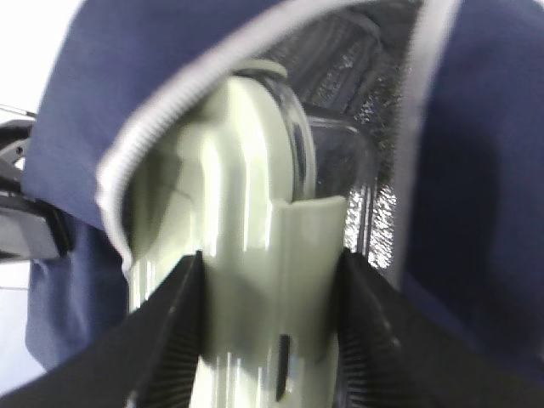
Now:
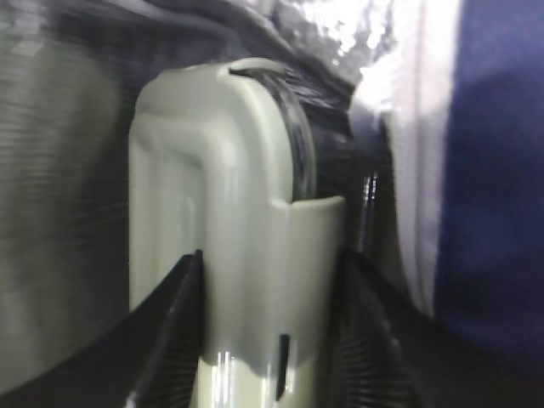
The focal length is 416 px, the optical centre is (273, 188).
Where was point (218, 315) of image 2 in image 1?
moved
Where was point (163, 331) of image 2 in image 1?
on the gripper
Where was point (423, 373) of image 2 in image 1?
on the gripper
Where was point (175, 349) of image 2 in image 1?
on the gripper
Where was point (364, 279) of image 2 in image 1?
on the gripper
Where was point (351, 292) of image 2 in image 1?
on the gripper
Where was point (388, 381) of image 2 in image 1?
on the gripper
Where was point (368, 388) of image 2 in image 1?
on the gripper
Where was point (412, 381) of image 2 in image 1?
on the gripper
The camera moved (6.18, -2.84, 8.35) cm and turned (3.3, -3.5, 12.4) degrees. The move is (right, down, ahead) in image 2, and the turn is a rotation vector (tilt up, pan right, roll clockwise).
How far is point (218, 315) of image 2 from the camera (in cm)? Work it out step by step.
In image 1: it moved, so can't triangulate
Depth ~ 10.0 cm
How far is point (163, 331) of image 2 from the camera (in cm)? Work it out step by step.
In image 1: it moves with the camera, so can't triangulate
Depth ~ 7.7 cm
